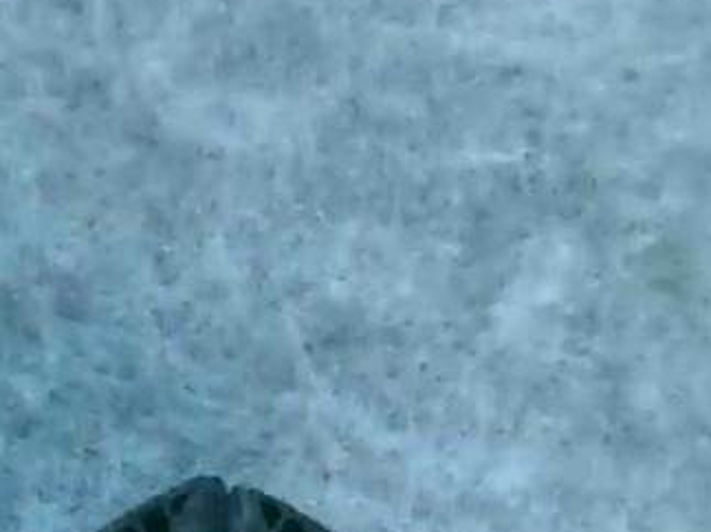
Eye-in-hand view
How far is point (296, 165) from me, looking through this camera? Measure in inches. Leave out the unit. 5.5
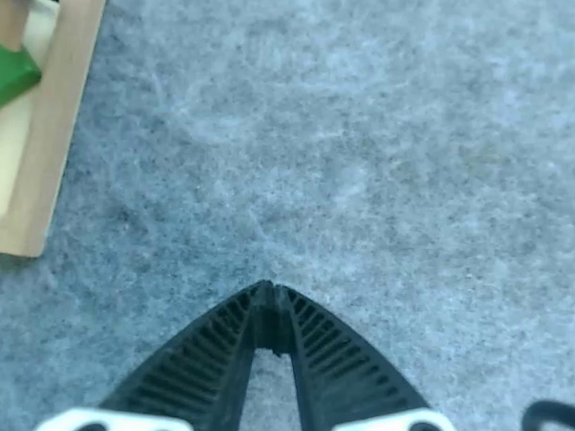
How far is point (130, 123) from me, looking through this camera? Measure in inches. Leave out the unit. 5.6
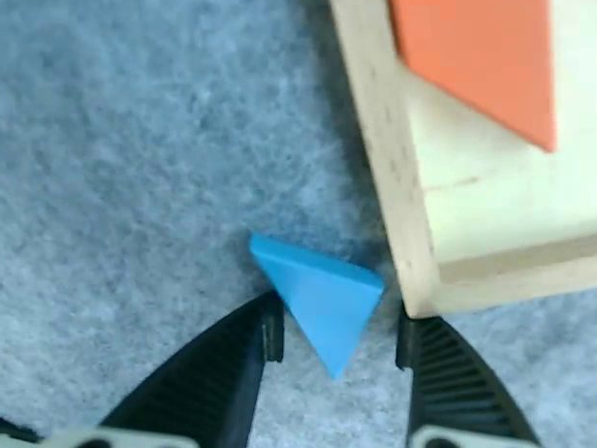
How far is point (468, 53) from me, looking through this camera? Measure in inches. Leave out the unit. 2.9
